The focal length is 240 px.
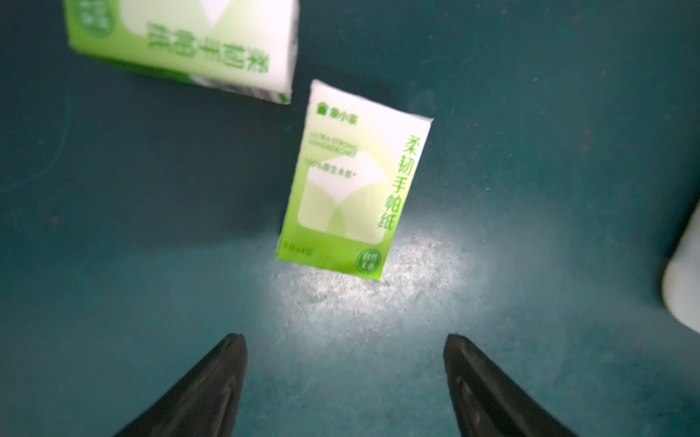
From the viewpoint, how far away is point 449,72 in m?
0.120

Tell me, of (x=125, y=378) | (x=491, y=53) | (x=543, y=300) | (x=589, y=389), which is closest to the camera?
(x=491, y=53)

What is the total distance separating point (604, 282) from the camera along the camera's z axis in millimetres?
167

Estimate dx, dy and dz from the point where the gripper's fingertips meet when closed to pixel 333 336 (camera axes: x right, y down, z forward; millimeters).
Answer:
(-8, 21, 57)

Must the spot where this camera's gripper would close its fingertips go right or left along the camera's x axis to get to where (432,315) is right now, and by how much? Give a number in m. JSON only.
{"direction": "right", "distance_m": 0.055}

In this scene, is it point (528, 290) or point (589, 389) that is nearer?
point (528, 290)

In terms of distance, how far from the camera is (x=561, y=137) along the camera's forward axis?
0.136 meters

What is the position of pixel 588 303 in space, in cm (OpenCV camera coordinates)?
(16.8, 5.9, 17.0)

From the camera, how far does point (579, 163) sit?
5.57 inches

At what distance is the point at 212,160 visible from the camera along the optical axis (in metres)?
0.118

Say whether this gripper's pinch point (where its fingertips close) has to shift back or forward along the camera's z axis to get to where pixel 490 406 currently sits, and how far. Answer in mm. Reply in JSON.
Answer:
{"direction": "back", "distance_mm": 26}

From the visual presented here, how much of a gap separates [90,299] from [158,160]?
81mm

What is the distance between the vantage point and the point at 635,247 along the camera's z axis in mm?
162

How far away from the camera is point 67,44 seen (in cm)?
10.0

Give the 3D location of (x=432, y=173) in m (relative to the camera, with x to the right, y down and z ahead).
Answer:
(0.046, -0.020, 0.133)

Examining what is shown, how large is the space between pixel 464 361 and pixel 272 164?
0.111 meters

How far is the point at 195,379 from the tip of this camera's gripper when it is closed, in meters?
0.051

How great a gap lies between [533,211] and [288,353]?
0.169m

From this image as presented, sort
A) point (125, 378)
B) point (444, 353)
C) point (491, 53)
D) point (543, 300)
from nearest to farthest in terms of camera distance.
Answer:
point (444, 353) → point (491, 53) → point (125, 378) → point (543, 300)

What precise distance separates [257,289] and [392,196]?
0.090 metres

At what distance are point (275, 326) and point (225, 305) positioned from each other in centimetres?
3.0

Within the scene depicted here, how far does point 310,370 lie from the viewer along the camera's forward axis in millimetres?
157

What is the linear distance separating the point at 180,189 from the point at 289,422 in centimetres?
15.7

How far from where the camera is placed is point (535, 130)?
0.133 m

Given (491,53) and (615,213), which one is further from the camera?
(615,213)

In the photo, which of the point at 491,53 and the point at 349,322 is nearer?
the point at 491,53

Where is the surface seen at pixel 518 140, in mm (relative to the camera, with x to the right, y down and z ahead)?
(94, -37, 134)
